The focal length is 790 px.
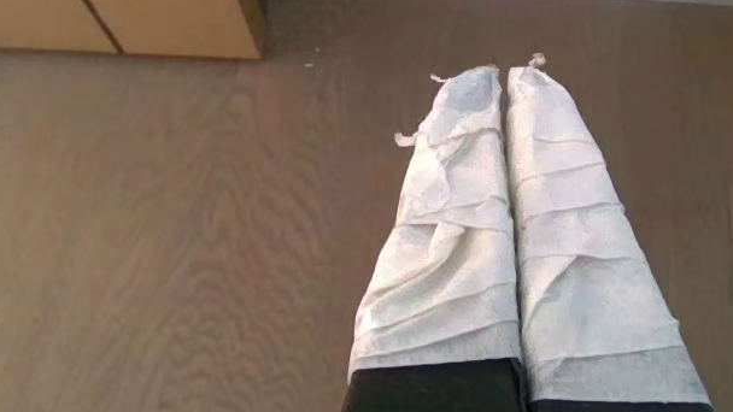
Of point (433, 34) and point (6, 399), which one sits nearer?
point (6, 399)

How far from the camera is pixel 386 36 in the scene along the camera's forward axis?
88.9 centimetres

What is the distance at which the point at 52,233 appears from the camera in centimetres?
82.5

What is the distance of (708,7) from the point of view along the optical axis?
88.0 centimetres

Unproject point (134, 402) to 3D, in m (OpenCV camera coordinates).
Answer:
(-0.211, 0.178, 0.757)

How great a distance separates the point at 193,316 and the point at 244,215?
0.111m

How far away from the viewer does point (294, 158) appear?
0.838 metres

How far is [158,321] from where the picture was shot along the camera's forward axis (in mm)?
784

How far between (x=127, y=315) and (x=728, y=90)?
2.205 ft

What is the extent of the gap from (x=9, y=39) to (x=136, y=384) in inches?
15.74

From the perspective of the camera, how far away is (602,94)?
33.30 inches

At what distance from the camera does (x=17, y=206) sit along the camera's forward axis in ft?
2.752

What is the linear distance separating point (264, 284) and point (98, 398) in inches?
7.10

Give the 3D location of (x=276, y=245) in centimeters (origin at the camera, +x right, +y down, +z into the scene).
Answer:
(-8.9, 3.7, 80.4)

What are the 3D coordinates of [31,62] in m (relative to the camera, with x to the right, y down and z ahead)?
(-0.376, -0.165, 0.902)

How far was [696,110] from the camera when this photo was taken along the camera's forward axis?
831mm

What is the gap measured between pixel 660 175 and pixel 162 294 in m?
0.518

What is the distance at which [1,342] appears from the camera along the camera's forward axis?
2.586ft

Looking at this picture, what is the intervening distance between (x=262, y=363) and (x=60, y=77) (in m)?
0.401
